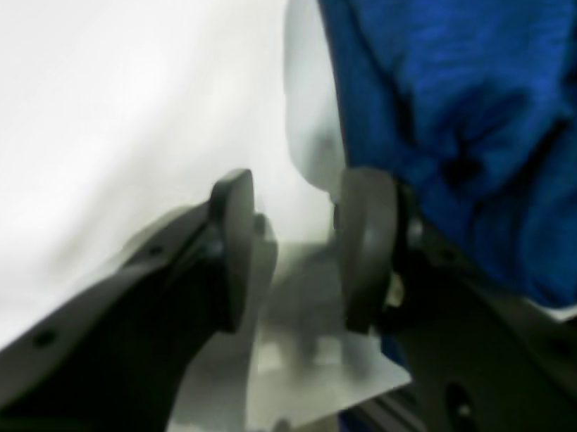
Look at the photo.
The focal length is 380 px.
In camera coordinates, the spot at pixel [287, 364] has a depth of 166 mm.
Looking through the camera, the spot at pixel [401, 67] is about 125 mm away.
Between the spot at pixel [308, 104] and the spot at pixel [34, 308], the one more in the foreground is the spot at pixel [34, 308].
Measured from the camera, the spot at pixel [438, 179] is 143 mm away.
The camera sees the spot at pixel [60, 105] at a depth of 130 mm.
